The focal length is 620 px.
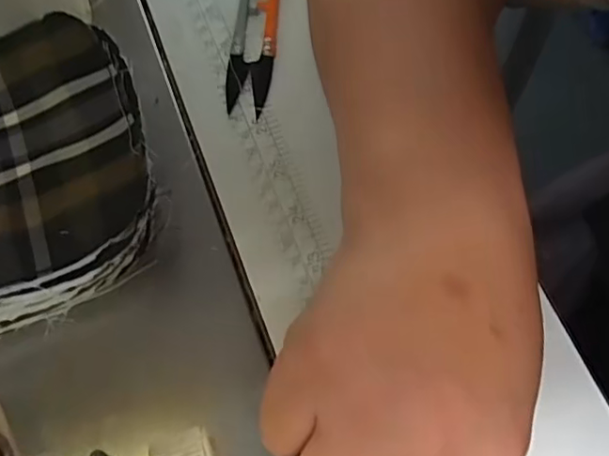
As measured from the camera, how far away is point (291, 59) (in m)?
0.315

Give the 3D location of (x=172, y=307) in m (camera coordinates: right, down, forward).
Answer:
(-0.057, 0.035, 0.269)

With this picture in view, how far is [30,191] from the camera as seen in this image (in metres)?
0.263

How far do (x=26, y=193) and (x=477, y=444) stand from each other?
0.204 meters

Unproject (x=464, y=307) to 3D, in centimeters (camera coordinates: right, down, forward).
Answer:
(4.7, 2.3, 18.0)

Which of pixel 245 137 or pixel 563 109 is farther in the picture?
pixel 563 109

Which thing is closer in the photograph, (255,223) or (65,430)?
(65,430)

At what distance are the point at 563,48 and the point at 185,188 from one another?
28.1cm

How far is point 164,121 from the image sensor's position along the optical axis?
0.991 ft

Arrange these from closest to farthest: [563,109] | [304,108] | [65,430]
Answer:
[65,430], [304,108], [563,109]

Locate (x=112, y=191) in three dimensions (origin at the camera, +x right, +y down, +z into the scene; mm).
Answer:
(-78, -15, 251)

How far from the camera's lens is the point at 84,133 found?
0.270 metres

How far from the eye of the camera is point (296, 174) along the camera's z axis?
287 mm

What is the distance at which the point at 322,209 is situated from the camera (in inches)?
11.06

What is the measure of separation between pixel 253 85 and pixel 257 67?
11mm

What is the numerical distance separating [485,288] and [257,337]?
4.38 inches

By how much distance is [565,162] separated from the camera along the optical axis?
51.1cm

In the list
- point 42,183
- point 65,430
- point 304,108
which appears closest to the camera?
point 65,430

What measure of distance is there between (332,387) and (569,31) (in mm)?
329

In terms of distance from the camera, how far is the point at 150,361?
0.260 m

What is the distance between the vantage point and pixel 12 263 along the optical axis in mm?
245

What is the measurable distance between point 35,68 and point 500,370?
23.3cm
